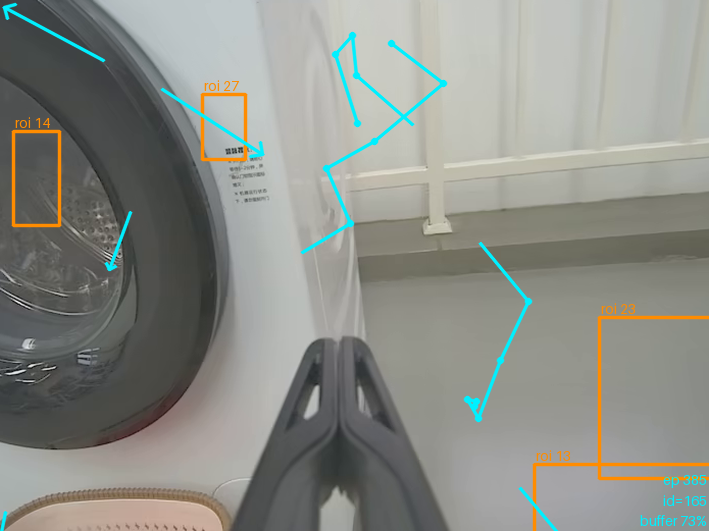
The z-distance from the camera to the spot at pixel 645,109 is 136.8 centimetres.
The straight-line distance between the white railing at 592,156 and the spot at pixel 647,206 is 21.8 centimetres.
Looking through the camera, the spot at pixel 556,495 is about 65.6 centimetres away.
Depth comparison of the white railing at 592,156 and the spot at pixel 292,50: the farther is the white railing at 592,156.
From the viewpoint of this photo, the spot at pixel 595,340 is 98.5 centimetres away.
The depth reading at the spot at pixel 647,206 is 139.2 centimetres.
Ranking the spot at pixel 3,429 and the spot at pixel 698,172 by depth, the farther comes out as the spot at pixel 698,172.
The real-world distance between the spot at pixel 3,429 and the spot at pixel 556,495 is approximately 68.6 centimetres.
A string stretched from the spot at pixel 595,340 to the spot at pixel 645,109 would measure 72.4 centimetres.
